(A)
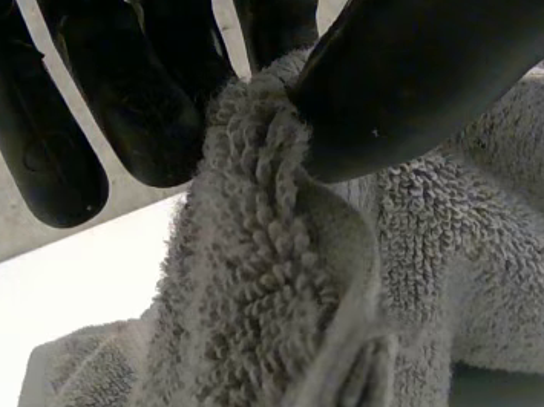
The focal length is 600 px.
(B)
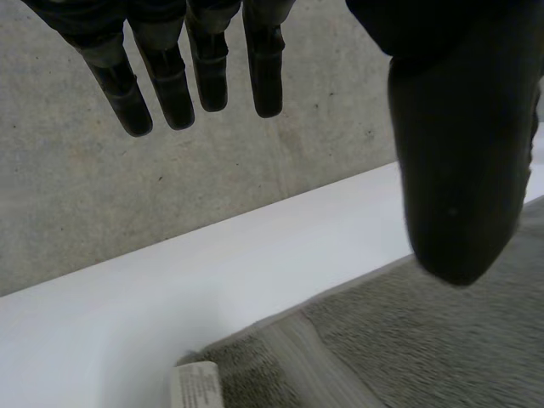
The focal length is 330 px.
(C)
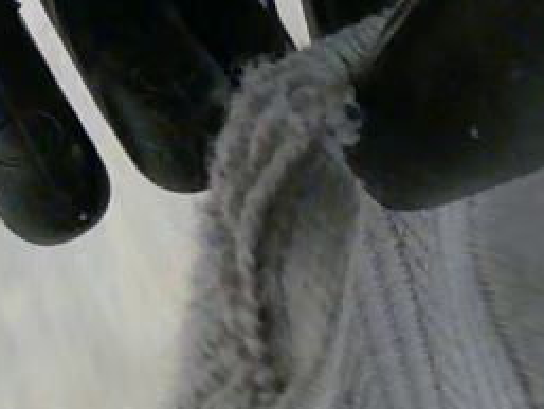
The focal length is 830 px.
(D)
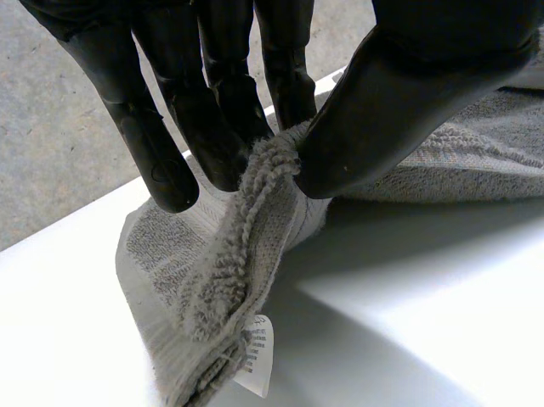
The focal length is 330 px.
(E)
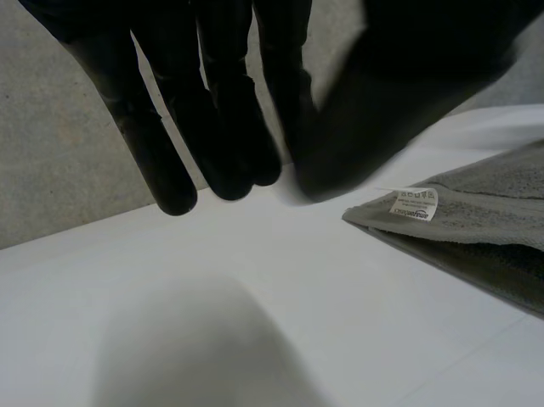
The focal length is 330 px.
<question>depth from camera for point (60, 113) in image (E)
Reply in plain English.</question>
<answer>That's 52.3 cm.</answer>
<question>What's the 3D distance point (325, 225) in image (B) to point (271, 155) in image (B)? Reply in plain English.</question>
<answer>Estimated: 18.3 cm.</answer>
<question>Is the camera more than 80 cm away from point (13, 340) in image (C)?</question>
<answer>No</answer>
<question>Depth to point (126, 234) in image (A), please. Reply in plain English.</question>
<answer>The depth is 61.5 cm.</answer>
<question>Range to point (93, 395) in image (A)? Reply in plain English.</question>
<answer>Approximately 24.9 cm.</answer>
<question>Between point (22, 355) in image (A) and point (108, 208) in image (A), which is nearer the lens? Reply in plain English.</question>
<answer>Going with point (22, 355) in image (A).</answer>
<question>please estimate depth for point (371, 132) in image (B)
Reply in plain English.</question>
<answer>The depth is 69.0 cm.</answer>
